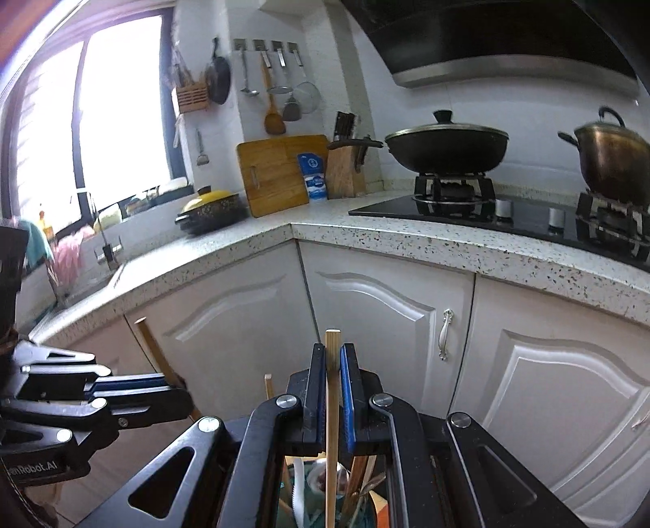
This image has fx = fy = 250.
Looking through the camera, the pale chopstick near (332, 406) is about 11.6 centimeters away.
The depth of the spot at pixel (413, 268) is 39.9 centimeters.
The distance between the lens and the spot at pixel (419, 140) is 43.2 centimeters.
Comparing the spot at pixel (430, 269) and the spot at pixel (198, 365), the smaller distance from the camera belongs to the spot at pixel (430, 269).
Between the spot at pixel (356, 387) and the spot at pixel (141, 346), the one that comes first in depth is the spot at pixel (356, 387).
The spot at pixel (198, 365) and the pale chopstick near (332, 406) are 55.0 centimeters apart.
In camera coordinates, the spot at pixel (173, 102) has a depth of 72.0 centimeters.
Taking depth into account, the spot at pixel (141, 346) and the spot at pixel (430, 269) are 60.5 centimeters apart.
